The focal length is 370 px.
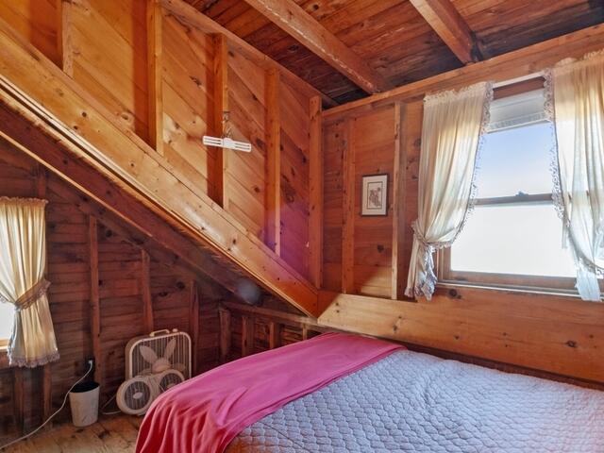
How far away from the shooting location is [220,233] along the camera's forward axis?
2.34 metres

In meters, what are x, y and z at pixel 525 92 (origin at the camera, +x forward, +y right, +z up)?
(2.06, 1.24, 0.74)

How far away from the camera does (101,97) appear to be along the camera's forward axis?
1894mm

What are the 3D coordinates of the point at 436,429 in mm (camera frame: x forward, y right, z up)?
(1407, 511, -772)

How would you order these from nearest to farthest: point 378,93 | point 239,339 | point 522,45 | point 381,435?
point 381,435
point 522,45
point 378,93
point 239,339

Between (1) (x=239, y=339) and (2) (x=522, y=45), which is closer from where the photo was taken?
(2) (x=522, y=45)

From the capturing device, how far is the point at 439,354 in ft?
7.75

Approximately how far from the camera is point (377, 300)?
264cm

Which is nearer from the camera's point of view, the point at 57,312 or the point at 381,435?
the point at 381,435

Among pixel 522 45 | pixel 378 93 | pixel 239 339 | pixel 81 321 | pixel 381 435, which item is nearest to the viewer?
pixel 381 435

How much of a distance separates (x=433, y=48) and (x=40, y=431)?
3878mm

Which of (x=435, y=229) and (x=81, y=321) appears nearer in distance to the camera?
(x=435, y=229)

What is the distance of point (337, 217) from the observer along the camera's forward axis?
2953mm

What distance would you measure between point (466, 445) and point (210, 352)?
3.02 m

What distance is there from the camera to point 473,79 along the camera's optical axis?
218cm

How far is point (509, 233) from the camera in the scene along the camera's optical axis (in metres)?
2.21

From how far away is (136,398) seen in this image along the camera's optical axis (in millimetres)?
3041

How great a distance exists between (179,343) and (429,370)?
2281 millimetres

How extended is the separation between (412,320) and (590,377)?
94 cm

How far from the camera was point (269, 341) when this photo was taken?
3459 mm

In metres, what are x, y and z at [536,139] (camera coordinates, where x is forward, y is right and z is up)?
(2.09, 1.32, 0.49)

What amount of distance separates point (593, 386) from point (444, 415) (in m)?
0.93

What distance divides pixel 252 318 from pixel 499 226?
2360mm
